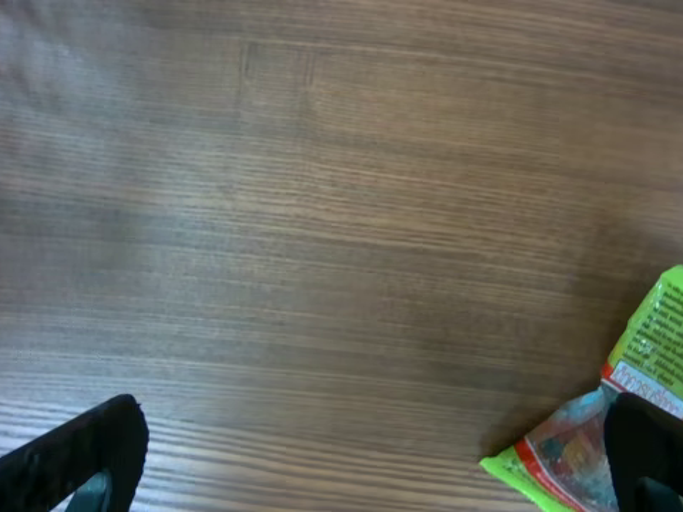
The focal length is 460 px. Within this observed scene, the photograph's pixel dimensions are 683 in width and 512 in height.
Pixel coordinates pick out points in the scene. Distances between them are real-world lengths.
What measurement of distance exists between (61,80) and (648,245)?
34.9 centimetres

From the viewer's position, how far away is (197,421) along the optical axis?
0.278 metres

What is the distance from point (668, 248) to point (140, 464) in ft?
0.956

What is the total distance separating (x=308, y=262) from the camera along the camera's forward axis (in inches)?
10.58

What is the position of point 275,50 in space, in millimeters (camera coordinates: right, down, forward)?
(-36, -115, 261)

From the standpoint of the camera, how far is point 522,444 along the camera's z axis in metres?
0.259

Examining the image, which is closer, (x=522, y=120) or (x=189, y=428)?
(x=522, y=120)

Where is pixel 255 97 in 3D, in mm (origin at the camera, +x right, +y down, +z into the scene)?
(-48, -89, 263)

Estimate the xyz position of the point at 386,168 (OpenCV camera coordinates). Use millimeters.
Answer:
(26, -50, 263)

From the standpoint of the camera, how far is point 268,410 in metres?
0.276

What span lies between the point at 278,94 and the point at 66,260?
0.502 feet

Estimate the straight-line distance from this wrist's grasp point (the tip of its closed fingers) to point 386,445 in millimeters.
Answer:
199

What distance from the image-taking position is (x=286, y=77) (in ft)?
0.858

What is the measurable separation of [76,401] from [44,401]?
0.018m

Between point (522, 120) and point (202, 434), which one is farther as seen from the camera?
point (202, 434)

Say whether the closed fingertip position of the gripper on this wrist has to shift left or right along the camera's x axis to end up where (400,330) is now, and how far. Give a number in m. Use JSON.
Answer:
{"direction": "right", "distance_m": 0.028}

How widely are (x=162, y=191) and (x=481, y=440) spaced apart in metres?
0.238

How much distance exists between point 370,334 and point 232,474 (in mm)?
118

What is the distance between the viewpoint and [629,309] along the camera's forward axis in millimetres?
264

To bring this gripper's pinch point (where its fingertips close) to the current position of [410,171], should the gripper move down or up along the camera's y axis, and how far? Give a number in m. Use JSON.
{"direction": "up", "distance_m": 0.082}

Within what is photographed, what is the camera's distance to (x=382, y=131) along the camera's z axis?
26.2cm

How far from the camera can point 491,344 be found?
0.882ft

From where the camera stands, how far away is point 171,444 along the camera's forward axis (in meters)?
0.280

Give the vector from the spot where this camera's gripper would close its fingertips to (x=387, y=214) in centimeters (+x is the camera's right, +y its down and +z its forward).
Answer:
(2.0, -5.8, 17.0)
